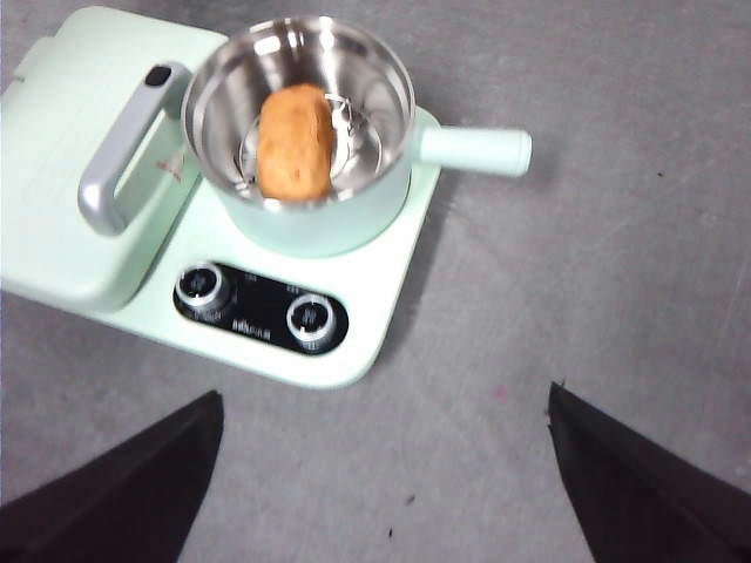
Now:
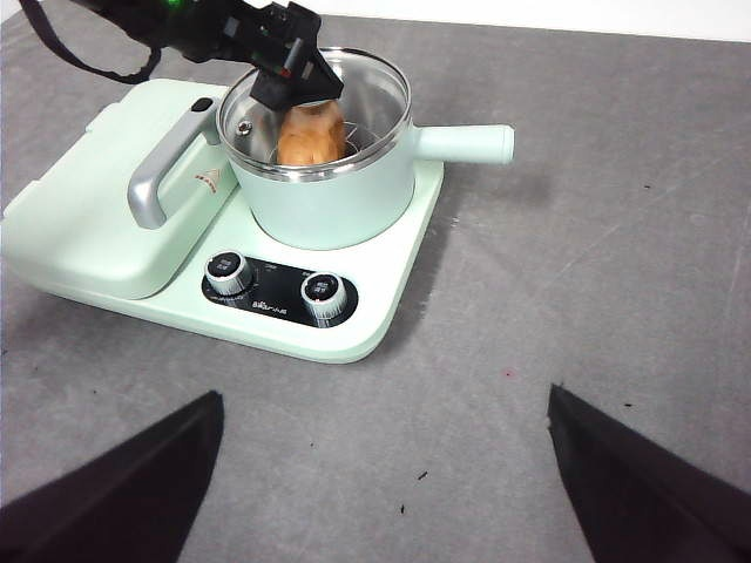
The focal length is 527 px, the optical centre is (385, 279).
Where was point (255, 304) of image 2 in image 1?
[235, 324]
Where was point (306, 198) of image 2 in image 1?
[293, 220]
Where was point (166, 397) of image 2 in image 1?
[142, 407]
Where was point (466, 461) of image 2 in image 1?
[453, 487]
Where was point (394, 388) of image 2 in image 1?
[383, 405]
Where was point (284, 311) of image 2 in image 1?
[267, 334]
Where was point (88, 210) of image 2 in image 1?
[32, 203]
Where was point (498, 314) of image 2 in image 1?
[492, 324]
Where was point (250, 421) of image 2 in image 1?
[234, 437]
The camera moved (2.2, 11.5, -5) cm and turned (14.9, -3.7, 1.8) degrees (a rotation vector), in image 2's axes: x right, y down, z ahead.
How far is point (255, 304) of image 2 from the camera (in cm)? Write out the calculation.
Match in image 1: (235, 324)
Lens distortion: small
Without the rotation = (235, 324) rotated by (-14.9, 3.7, -1.8) degrees = (267, 471)
Shift in y = 471 - 304 = 167 px
Pixels from centre = 471 - 279 = 192 px
Depth = (focal length × move down - pixels from centre × move ahead) / shift = (527 × 11.5 - 192 × (-5)) / 167 = (6060.5 - (-960)) / 167 = 7020.5 / 167 = 42.0 cm
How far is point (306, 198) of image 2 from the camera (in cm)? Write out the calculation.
Match in image 1: (293, 220)
Lens distortion: small
Without the rotation = (293, 220) rotated by (-14.9, 3.7, -1.8) degrees = (328, 360)
Shift in y = 360 - 198 = 162 px
Pixels from centre = 360 - 279 = 81 px
Depth = (focal length × move down - pixels from centre × move ahead) / shift = (527 × 11.5 - 81 × (-5)) / 162 = (6060.5 - (-405)) / 162 = 6465.5 / 162 = 39.9 cm
